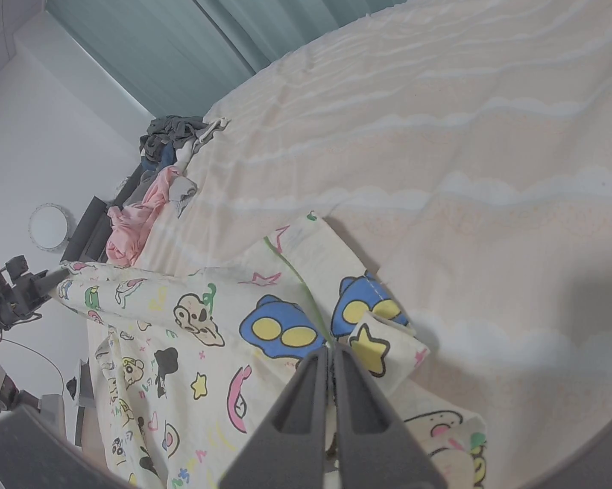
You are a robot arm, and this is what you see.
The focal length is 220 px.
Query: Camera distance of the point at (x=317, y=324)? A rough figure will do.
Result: around 4in
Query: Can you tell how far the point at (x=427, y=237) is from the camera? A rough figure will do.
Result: around 4in
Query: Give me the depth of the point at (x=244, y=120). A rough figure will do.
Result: around 19in
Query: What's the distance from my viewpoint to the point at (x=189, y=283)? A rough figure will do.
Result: around 6in
